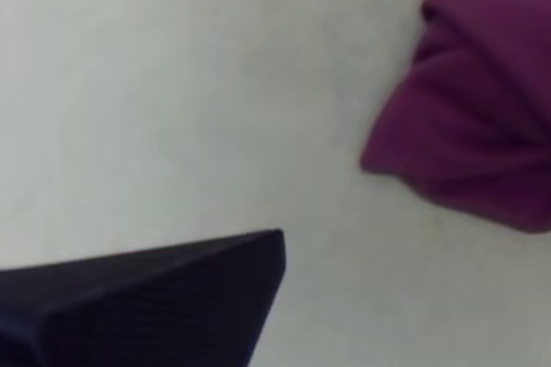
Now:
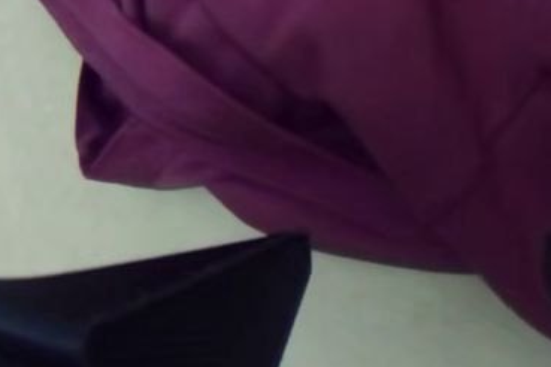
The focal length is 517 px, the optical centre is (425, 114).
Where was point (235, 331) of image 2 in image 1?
on the gripper
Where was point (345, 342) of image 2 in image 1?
out of view
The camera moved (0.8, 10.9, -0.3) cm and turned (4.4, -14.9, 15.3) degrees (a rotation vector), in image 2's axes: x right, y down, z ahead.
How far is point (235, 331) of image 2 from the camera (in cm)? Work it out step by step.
Match in image 1: it moves with the camera, so can't triangulate
Estimated depth ~ 7.1 cm
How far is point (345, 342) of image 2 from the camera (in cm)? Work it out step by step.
Match in image 1: out of view, so can't triangulate
Estimated depth ~ 17.0 cm
